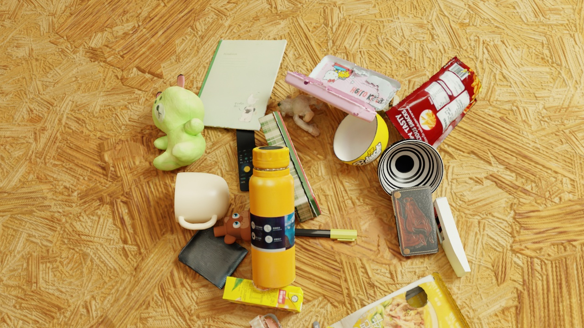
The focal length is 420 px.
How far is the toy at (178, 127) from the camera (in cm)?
89.3
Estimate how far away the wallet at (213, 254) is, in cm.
80.3
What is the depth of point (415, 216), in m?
0.761
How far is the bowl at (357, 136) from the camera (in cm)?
84.1
